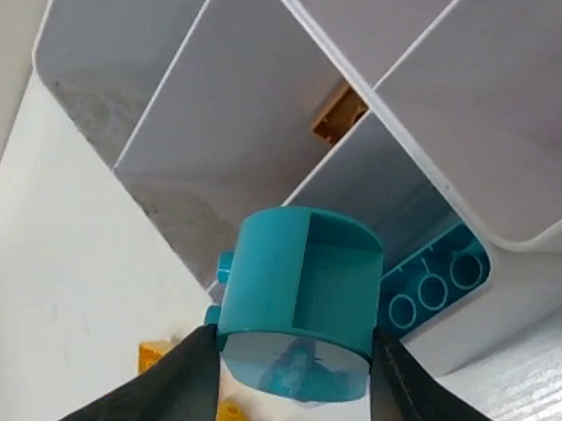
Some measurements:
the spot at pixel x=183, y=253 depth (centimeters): 21.2
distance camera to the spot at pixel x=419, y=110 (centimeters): 15.2
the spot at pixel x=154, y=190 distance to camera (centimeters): 22.1
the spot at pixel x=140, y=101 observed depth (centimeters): 24.6
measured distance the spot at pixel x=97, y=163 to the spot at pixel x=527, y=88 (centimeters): 42.8
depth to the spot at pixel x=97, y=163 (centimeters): 52.9
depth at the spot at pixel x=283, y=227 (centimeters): 14.0
